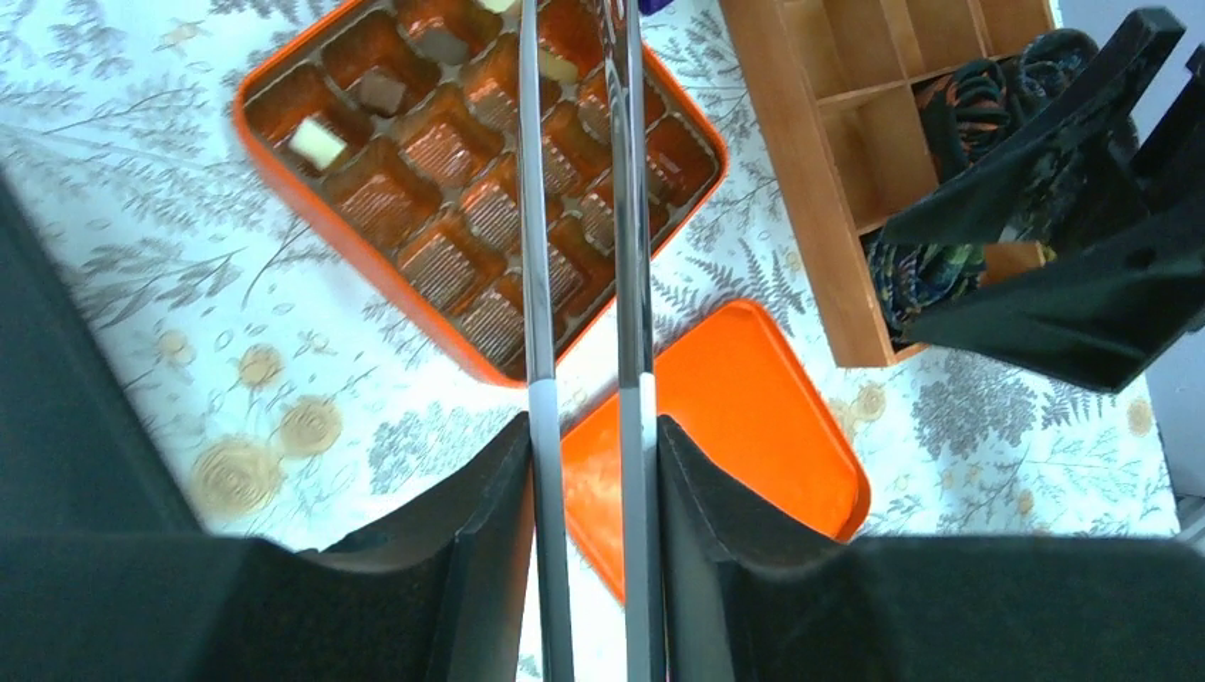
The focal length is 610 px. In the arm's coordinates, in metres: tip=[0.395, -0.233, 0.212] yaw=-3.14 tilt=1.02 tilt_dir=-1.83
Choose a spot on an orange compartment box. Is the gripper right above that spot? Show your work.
Orange compartment box: at (412, 199)
Where the gripper would land: (596, 424)
Gap right in the image ≈ -0.030 m
Gap up in the image ≈ 0.113 m
Image right, in the arm's axes = (cos(yaw), sin(yaw)) = (cos(-3.14), sin(-3.14)) = (-1.000, -0.002)
Image up, in the arm's axes = (-sin(yaw), cos(yaw)) = (0.002, -1.000)
Move = gap right · image right + gap up · image up = -0.030 · (-1.000, -0.002) + 0.113 · (0.002, -1.000) = (0.030, -0.113) m
Target = tip + move = (0.395, -0.233) + (0.030, -0.113) = (0.425, -0.346) m
Length of the move = √(0.030² + (-0.113)²) = 0.117 m
Lined up (within 0.02 m)? 0.117 ≥ 0.02, so no
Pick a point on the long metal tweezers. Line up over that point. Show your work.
Long metal tweezers: at (537, 291)
Where the gripper would land: (596, 424)
Gap right in the image ≈ -0.019 m
Gap up in the image ≈ 0.029 m
Image right, in the arm's axes = (cos(yaw), sin(yaw)) = (cos(-3.14), sin(-3.14)) = (-1.000, -0.002)
Image up, in the arm's axes = (-sin(yaw), cos(yaw)) = (0.002, -1.000)
Move = gap right · image right + gap up · image up = -0.019 · (-1.000, -0.002) + 0.029 · (0.002, -1.000) = (0.019, -0.029) m
Target = tip + move = (0.395, -0.233) + (0.019, -0.029) = (0.414, -0.262) m
Length of the move = √(0.019² + (-0.029)²) = 0.035 m
Lined up to begin with (within 0.02 m)? 0.035 ≥ 0.02, so no
